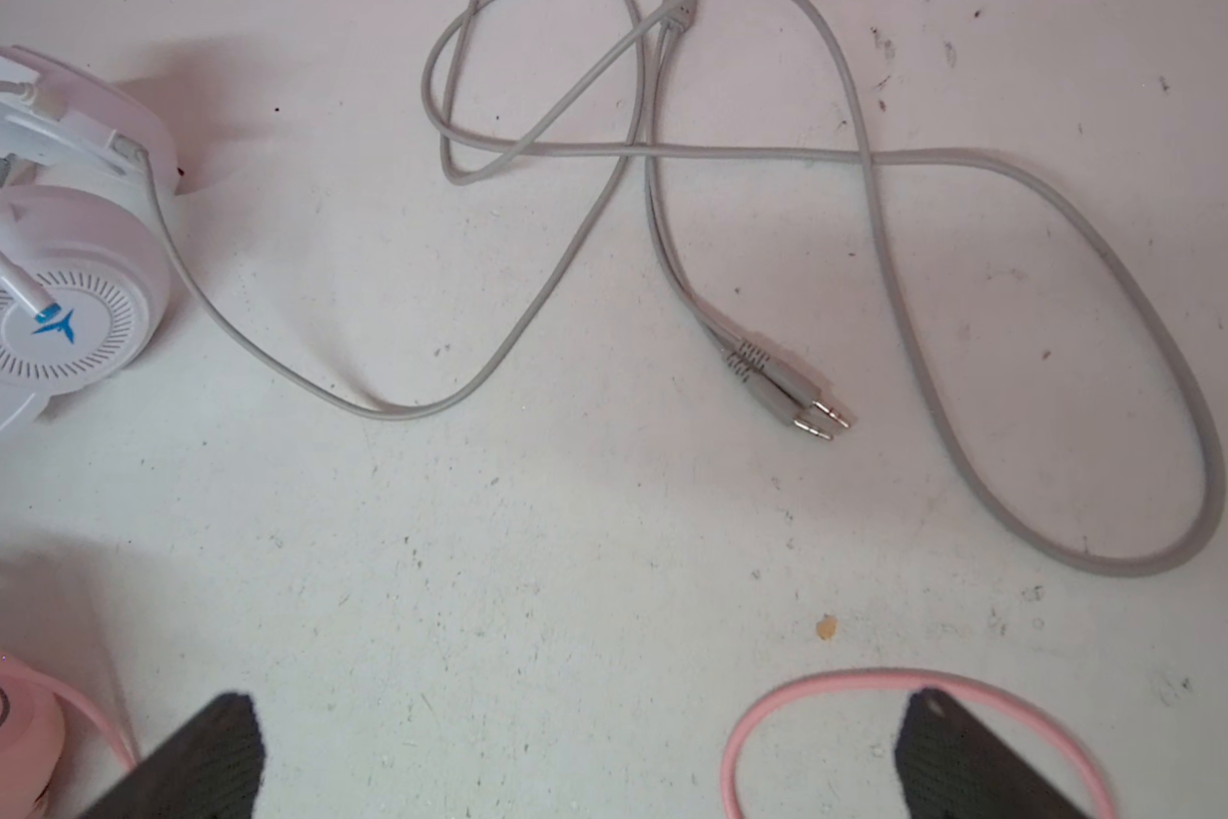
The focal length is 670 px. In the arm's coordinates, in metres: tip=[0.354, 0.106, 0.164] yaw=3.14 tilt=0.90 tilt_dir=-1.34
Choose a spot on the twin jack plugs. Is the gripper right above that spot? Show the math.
Twin jack plugs: pixel (801, 402)
Where the gripper would land: (696, 679)
Gap right in the picture ≈ 0.045 m
Gap up in the picture ≈ 0.086 m
Picture right, in the arm's axes = (cos(yaw), sin(yaw)) = (cos(3.14), sin(3.14)) = (-1.000, 0.002)
Picture up, in the arm's axes = (-sin(yaw), cos(yaw)) = (-0.002, -1.000)
Move = gap right * picture right + gap up * picture up = 0.045 * (-1.000, 0.002) + 0.086 * (-0.002, -1.000) = (-0.045, -0.086) m
New position = tip + move = (0.354, 0.106) + (-0.045, -0.086) = (0.309, 0.020) m
Length of the move = sqrt((-0.045)^2 + (-0.086)^2) = 0.097 m
Lined up (within 0.02 m)? 0.097 >= 0.02, so no
